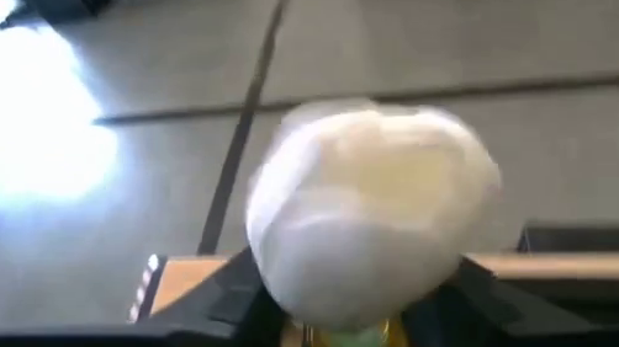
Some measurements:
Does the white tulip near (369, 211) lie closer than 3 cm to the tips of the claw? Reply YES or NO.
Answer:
NO
